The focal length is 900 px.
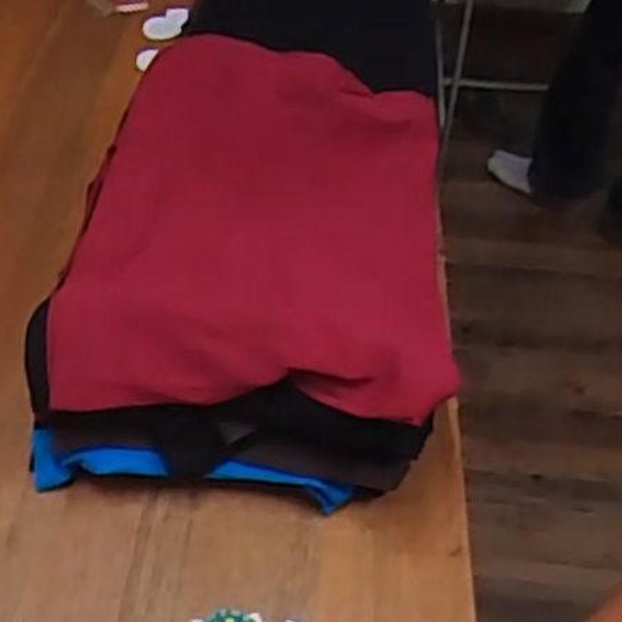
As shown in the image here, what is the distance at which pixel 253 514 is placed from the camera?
2.688 ft

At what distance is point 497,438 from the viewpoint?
1.843 metres

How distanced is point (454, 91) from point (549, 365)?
0.847 metres

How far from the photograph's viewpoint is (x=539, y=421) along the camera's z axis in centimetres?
189.5

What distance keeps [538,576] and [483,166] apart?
120.3 centimetres

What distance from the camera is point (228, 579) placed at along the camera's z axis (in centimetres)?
77.4

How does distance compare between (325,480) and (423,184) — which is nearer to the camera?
(325,480)

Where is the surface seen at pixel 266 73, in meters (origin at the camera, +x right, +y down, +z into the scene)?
(-0.051, -0.263, 1.015)

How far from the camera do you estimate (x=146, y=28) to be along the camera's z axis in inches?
52.03

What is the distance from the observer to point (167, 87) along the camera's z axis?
3.166 ft

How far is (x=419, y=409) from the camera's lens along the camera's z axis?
728 mm

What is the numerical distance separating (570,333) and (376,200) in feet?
4.030

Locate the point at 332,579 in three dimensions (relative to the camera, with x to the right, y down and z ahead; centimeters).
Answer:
(1.8, 23.5, 78.4)

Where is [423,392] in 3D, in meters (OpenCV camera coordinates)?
(0.091, 0.067, 0.743)

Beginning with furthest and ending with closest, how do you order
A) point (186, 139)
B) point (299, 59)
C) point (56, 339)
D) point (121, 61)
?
point (121, 61) → point (299, 59) → point (186, 139) → point (56, 339)

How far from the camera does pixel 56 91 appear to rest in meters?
1.196

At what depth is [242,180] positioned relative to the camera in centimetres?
93.8

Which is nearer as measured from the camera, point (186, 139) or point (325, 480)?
point (325, 480)

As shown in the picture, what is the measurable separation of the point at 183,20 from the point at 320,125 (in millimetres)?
394

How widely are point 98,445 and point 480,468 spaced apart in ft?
3.784

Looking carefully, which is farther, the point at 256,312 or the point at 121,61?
the point at 121,61

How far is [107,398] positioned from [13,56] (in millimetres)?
689

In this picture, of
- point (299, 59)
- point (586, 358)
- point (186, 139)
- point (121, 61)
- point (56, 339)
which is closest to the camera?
point (56, 339)
